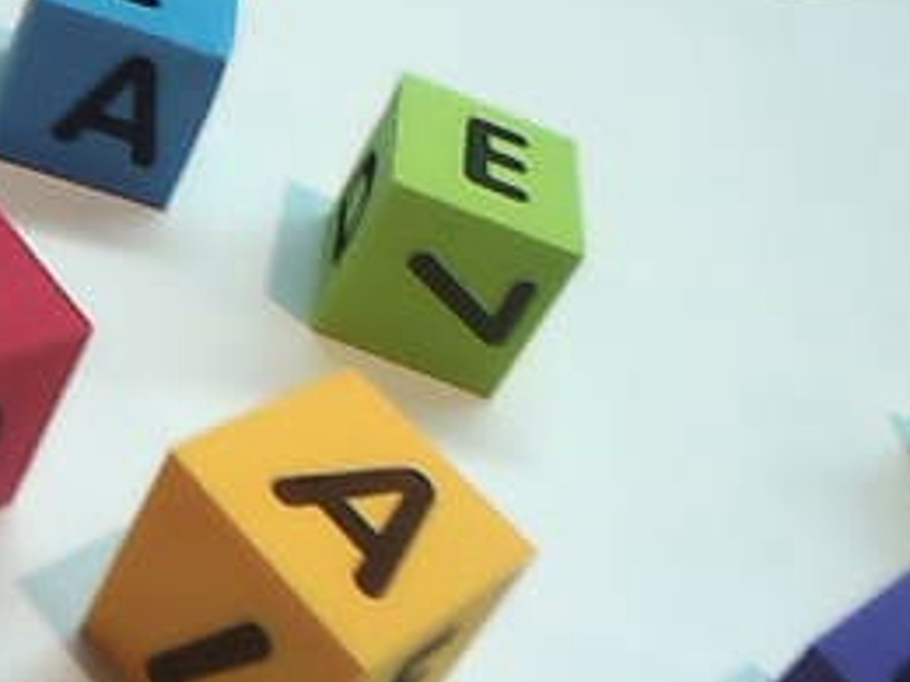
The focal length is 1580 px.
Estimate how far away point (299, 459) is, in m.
0.283
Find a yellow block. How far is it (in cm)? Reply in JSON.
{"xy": [309, 571], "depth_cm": 26.4}
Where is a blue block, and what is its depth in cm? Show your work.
Location: (120, 47)
Endpoints: (23, 24), (216, 88)
Size in pixels = √((216 - 23)² + (88 - 24)²) = 203 px
True size ≈ 4.9 cm
Depth = focal length · true size / size in pixels = 1580 · 4.9 / 203 = 38.1 cm
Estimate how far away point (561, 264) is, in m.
0.374
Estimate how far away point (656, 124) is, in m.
0.552
